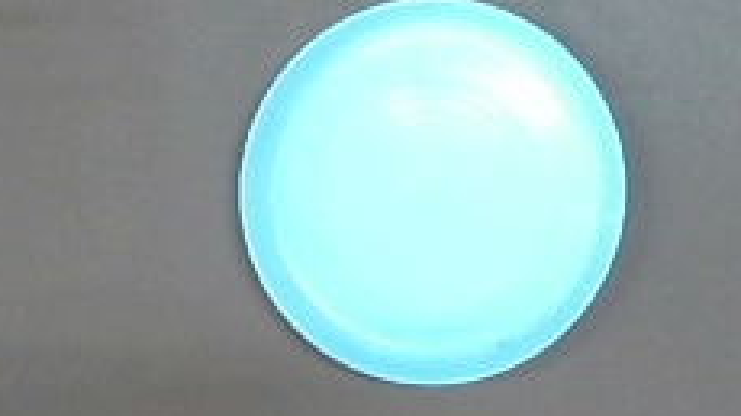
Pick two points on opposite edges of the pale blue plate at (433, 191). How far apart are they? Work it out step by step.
Physical span: about 18.8 cm
Edge pixels: (240, 191), (626, 191)
Apparent span = 626 - 240 = 386 px
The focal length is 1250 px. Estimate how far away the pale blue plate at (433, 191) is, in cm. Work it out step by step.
Distance from the camera = focal length * physical span / apparent span = 1250 * 18.8 / 386 = 60.9 cm
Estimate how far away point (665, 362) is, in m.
0.623
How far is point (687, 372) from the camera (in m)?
0.623
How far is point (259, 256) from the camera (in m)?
0.618
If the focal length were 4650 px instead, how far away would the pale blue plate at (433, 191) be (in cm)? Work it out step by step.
Distance from the camera = focal length * physical span / apparent span = 4650 * 18.8 / 386 = 226.5 cm
